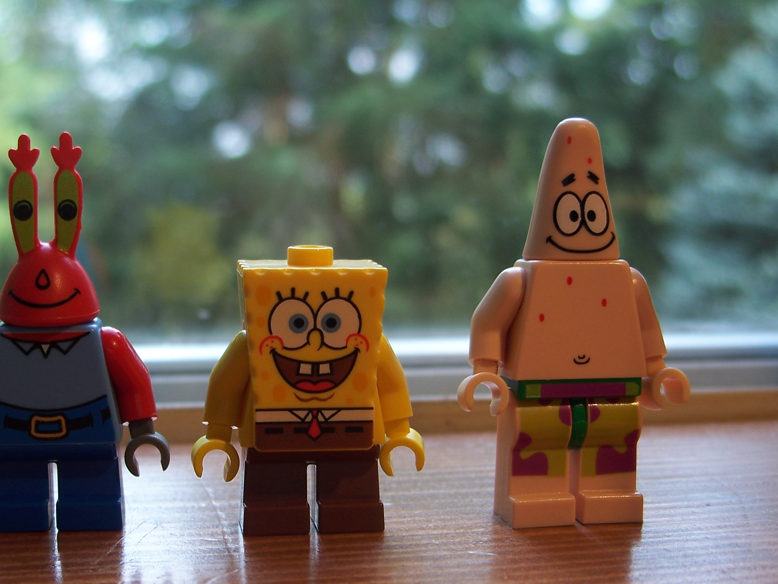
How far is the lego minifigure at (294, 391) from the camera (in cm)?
14.8
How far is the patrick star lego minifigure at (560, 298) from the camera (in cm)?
15.1
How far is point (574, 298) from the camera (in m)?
0.145
